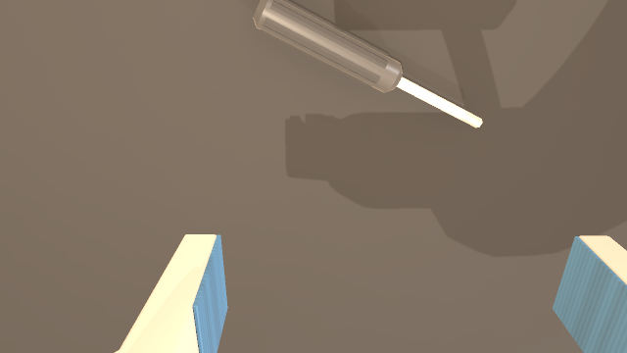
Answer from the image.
wrist view, how much up or down to line the jaws with the screwdriver at (343,52)? In cm, please.
up by 3.0 cm
Is the tool tip left of pixel (286,242)? Write 1 for yes and 0 for no.
0
tcp to the screwdriver at (343,52) along the approach axis, how far
In cm, please.
about 11.6 cm
Is pixel (468,90) beyond where the jaws end up after a 20 cm advance along their pointing direction? Write 1 for yes and 0 for no.
0
How far does the hand have to reach forward to get level with pixel (369,336)? In cm, please.
about 13.6 cm
For pixel (369,336), give the up-or-down offset from the gripper's boresight in the wrist image. In cm, please.
down by 15.8 cm
Quick one: lateral offset from the jaws to the screwdriver at (343,52)? In cm, please.
left by 0.5 cm
